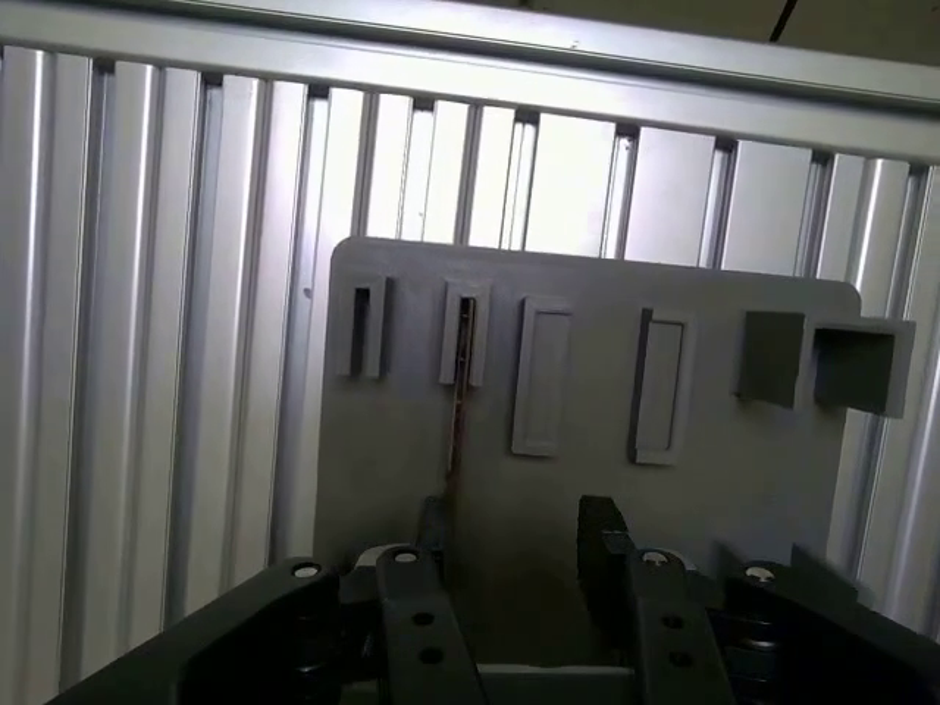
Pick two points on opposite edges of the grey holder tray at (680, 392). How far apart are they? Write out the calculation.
Actual span ≈ 20.3 cm
Opposite edges: (322, 440), (834, 486)
Span in the image = sqrt((834 - 322)^2 + (486 - 440)^2) = 514 px
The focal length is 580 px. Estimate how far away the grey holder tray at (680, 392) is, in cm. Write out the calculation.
Distance from the camera = focal length * actual span / span in the image = 580 * 20.3 / 514 = 22.9 cm
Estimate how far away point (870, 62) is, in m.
0.223
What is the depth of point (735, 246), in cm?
22.7
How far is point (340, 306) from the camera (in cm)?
20.1
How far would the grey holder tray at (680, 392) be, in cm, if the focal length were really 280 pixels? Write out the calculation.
Distance from the camera = focal length * actual span / span in the image = 280 * 20.3 / 514 = 11.1 cm
